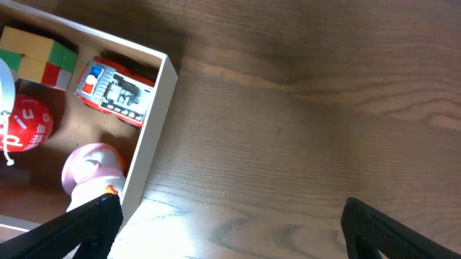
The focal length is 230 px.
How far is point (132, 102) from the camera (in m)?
0.23
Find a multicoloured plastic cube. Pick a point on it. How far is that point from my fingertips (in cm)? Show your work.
Where the fingertips would meet: at (227, 214), depth: about 9.5 cm
Multicoloured plastic cube: at (36, 56), depth: about 24.3 cm
Ahead = object depth - fingertip depth = 24.3 - 9.5 = 14.8 cm
Right of the fingertips: about -20.2 cm
Down from the fingertips: about -11.1 cm
Straight-line distance = sqrt(ahead^2 + right^2 + down^2) = sqrt(14.8^2 + (-20.2)^2 + (-11.1)^2) = 27.4 cm
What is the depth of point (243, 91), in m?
0.32
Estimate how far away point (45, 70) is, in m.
0.25
